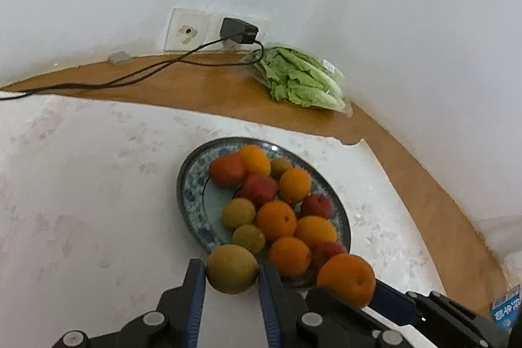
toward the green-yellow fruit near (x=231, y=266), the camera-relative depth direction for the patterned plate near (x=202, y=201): closer
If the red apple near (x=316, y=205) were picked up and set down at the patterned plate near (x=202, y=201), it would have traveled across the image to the left.
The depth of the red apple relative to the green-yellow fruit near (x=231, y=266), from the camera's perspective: farther.
